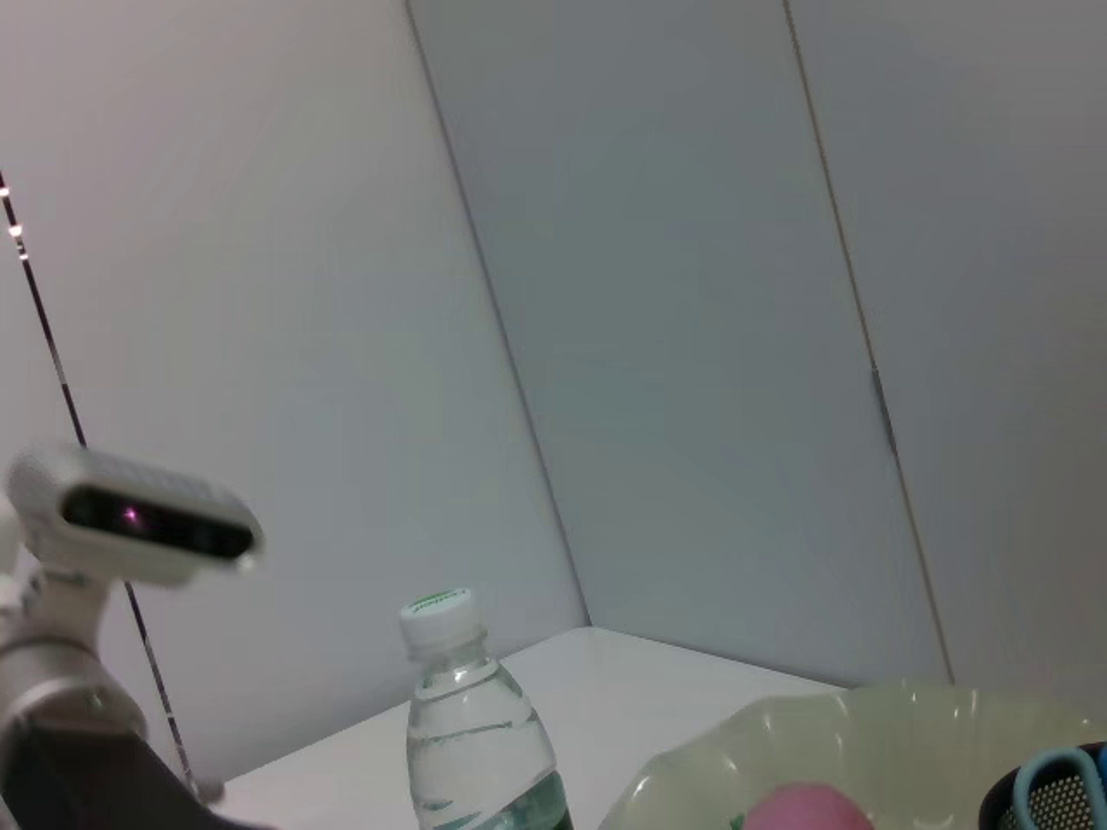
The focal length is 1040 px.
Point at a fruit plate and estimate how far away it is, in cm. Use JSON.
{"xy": [917, 753], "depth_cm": 50.5}
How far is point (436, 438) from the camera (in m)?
0.908
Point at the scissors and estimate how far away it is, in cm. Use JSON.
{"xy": [1031, 773], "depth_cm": 32.0}
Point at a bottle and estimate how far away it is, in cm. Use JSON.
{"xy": [481, 768], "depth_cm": 41.1}
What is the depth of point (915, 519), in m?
0.592
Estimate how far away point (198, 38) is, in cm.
84.0
